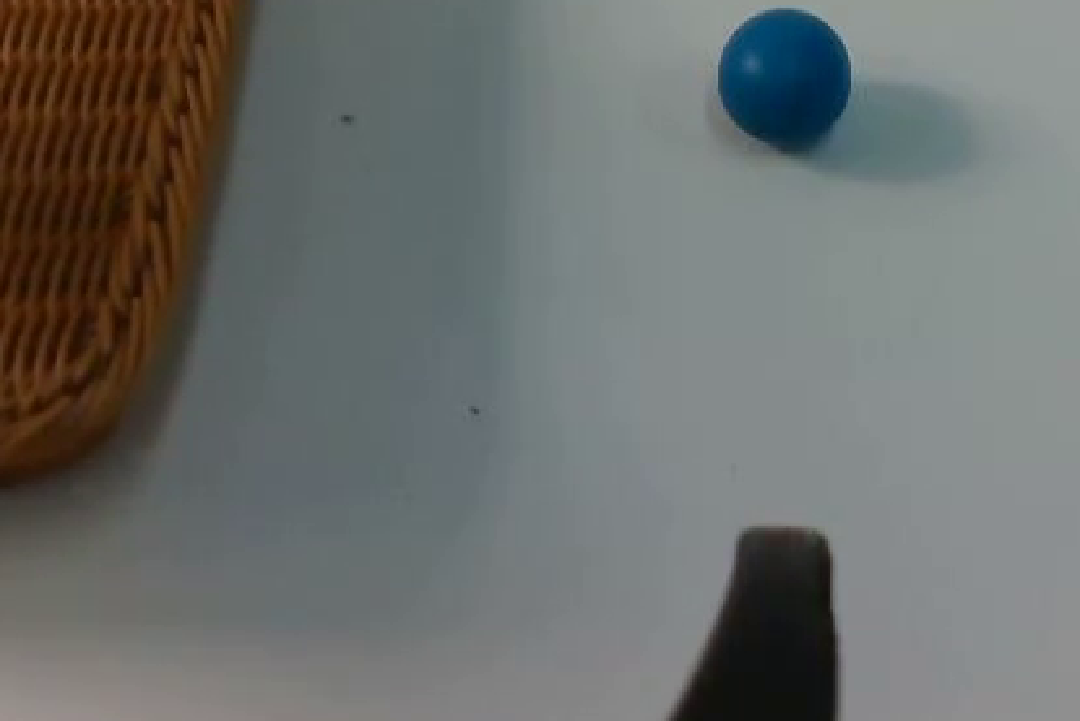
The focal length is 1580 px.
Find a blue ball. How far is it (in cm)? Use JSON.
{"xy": [782, 76], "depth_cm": 49.6}
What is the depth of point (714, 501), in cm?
44.2
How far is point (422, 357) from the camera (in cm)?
46.7
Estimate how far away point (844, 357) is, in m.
0.474
